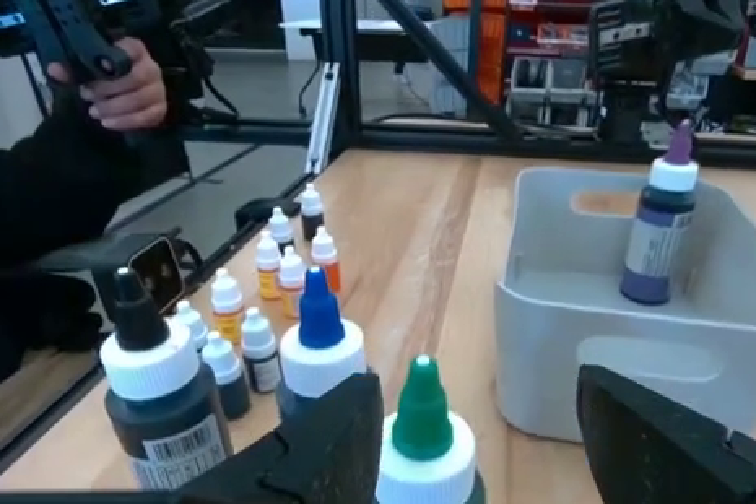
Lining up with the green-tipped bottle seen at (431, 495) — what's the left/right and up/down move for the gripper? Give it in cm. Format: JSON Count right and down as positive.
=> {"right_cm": -1.1, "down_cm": 3.3}
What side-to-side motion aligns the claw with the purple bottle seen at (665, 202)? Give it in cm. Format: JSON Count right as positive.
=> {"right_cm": 13.8}
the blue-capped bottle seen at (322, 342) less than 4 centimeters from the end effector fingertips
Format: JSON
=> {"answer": false}
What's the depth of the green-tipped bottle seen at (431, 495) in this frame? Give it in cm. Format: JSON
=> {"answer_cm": 12.5}
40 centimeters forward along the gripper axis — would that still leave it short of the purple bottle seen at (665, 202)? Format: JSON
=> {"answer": false}
